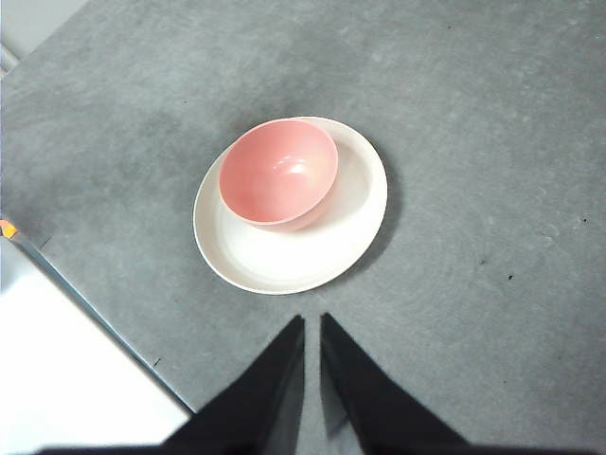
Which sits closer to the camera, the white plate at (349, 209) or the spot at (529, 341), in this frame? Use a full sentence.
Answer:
Comparing the white plate at (349, 209) and the spot at (529, 341), the smaller distance from the camera belongs to the spot at (529, 341).
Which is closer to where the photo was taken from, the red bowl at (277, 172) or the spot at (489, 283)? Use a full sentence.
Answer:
In this photo, of the red bowl at (277, 172) and the spot at (489, 283), the one closer to the camera is the spot at (489, 283).
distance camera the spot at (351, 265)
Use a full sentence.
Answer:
Measured from the camera, the spot at (351, 265) is 15.9 inches away.
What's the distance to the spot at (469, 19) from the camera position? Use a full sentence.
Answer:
From the viewpoint of this photo, the spot at (469, 19) is 20.1 inches away.
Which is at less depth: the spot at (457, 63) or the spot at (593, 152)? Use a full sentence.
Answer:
Of the spot at (593, 152) and the spot at (457, 63), the one nearer the lens is the spot at (593, 152).
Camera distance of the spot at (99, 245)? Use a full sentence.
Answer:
In this image, the depth of the spot at (99, 245) is roughly 19.3 inches.
